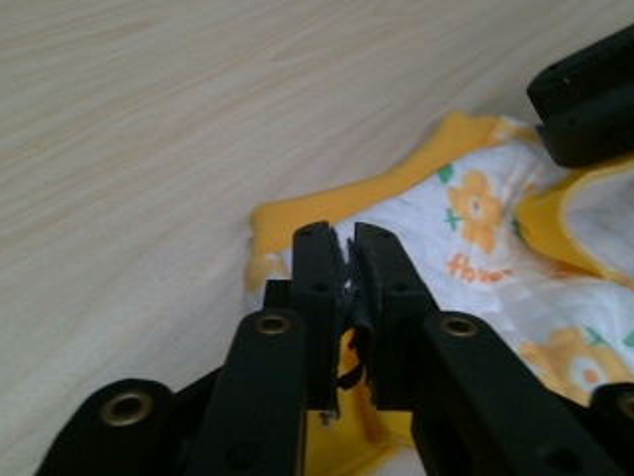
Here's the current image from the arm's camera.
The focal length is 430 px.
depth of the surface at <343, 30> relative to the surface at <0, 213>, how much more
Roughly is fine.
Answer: ~8 centimetres
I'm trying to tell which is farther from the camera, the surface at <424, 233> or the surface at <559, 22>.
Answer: The surface at <559, 22>
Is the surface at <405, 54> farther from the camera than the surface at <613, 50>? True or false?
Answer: True
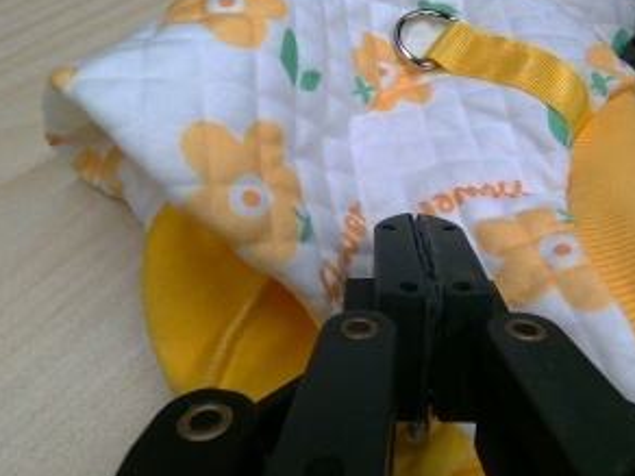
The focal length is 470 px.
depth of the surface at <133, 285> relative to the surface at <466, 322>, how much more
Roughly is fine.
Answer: ~5 centimetres
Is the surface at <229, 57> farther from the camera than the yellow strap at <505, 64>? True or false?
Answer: False
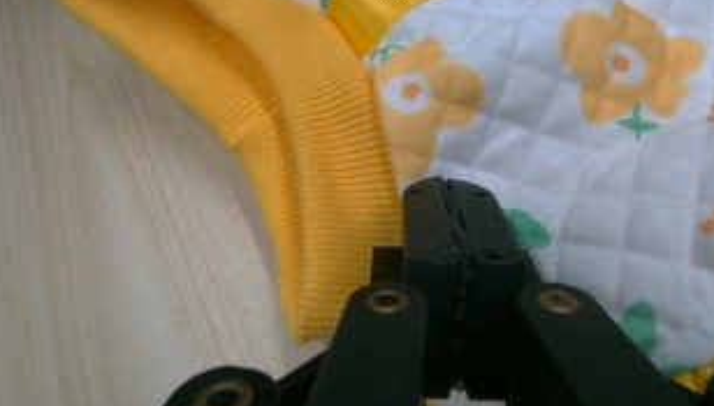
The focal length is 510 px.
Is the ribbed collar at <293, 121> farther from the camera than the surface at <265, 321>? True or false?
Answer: False
